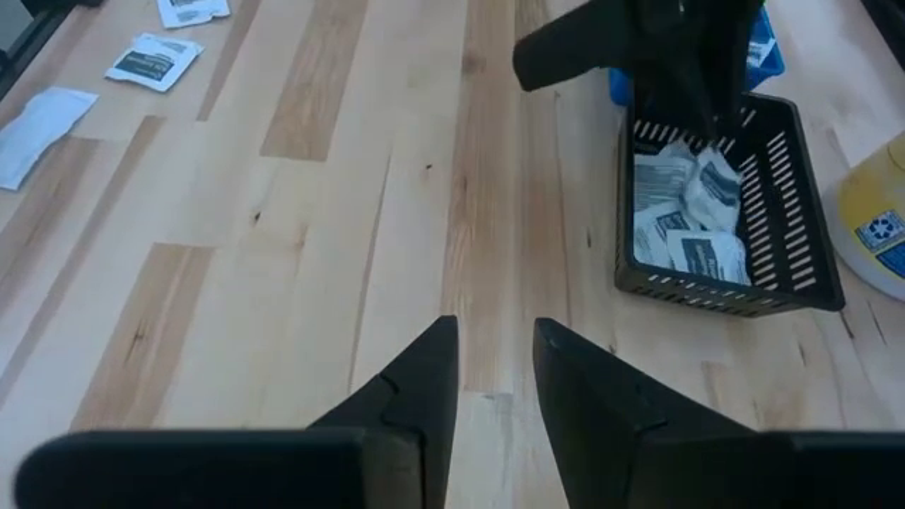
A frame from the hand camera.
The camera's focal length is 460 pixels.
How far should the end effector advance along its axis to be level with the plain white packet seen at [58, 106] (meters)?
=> 0.235 m
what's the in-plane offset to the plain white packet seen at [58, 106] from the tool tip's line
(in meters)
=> 0.285 m to the left, then 0.043 m up
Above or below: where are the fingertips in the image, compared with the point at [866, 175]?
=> below
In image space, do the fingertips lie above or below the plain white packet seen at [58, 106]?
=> below
